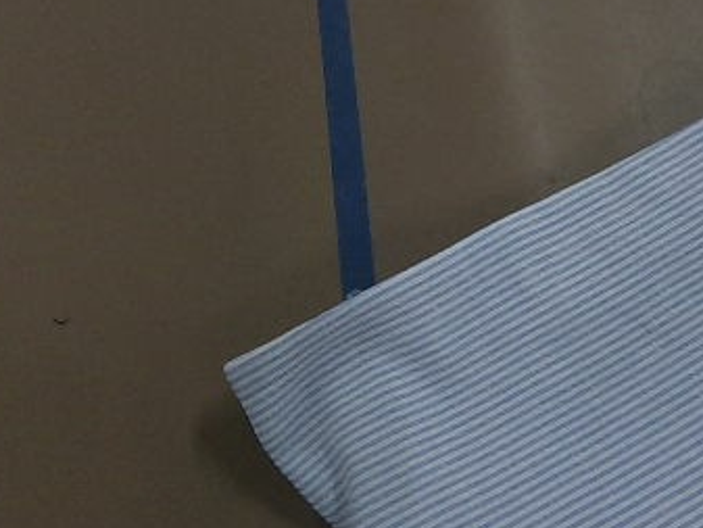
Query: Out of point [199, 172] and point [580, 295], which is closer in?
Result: Point [580, 295]
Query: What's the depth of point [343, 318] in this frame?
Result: Approximately 10.1 inches
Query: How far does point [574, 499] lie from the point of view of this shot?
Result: Approximately 9.8 inches
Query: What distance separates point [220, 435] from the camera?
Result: Approximately 10.8 inches
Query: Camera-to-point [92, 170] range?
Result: Approximately 11.9 inches
